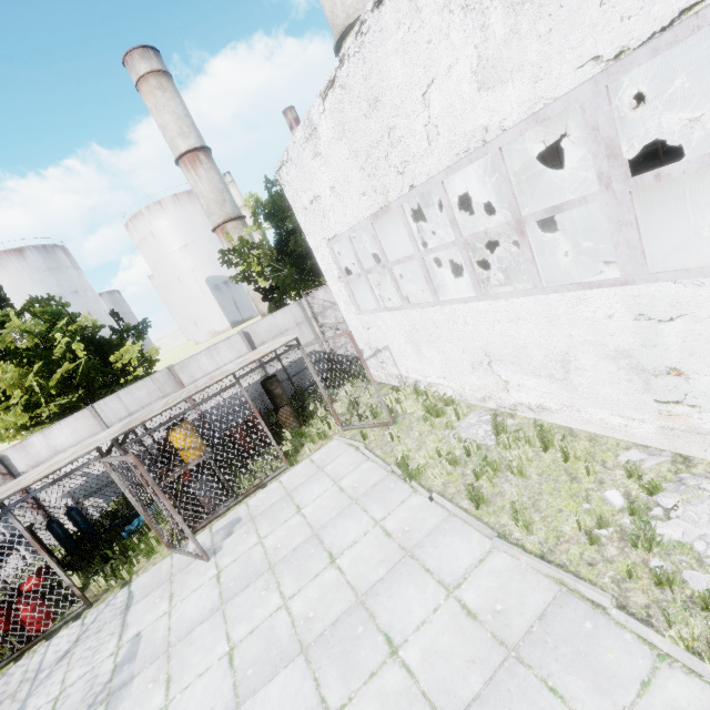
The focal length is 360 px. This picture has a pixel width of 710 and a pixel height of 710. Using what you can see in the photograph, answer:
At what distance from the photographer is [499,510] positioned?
571cm

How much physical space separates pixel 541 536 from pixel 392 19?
8071 millimetres

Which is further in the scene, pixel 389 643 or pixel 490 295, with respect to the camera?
pixel 490 295

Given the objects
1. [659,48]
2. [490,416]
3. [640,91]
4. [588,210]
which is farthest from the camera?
[640,91]

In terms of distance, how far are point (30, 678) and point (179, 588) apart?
306cm

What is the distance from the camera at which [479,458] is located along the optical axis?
23.1 ft

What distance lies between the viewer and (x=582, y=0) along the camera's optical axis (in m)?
3.69

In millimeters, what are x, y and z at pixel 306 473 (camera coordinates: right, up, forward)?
(-1285, -3146, 9453)

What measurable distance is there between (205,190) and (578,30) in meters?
60.7

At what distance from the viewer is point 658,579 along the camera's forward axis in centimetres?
387

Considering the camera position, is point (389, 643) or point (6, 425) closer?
point (389, 643)

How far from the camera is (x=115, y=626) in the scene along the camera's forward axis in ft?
23.7

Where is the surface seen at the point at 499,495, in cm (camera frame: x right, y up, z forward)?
(245, -237, 600)

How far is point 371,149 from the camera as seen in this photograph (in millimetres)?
7355

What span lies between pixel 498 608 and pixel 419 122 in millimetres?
7339

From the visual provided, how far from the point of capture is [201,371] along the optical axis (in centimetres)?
1397

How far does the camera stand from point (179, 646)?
6.06 meters

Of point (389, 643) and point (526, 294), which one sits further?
point (526, 294)

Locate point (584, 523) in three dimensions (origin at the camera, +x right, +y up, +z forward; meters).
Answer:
(3.11, -2.28, 4.82)

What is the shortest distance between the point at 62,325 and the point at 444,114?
16493mm

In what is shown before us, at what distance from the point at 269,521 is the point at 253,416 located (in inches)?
194

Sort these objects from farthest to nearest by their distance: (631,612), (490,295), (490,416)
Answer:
(490,416), (490,295), (631,612)

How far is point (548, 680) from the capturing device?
3607mm
